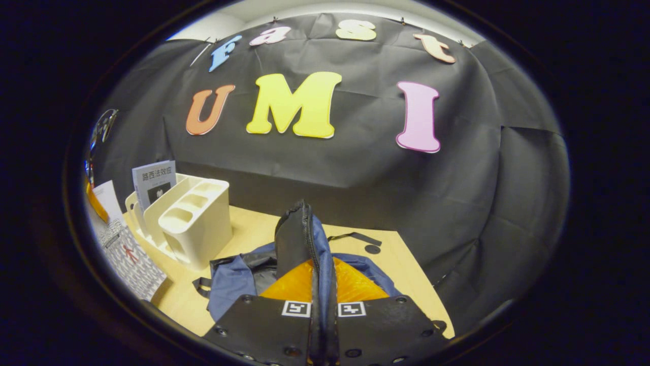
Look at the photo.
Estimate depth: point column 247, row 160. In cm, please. 60 centimetres
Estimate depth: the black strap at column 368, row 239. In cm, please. 57 centimetres
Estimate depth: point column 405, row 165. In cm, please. 51 centimetres
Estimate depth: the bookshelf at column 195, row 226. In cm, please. 26 centimetres
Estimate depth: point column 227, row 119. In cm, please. 55 centimetres
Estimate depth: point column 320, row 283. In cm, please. 10 centimetres
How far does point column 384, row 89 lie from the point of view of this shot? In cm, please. 43 centimetres
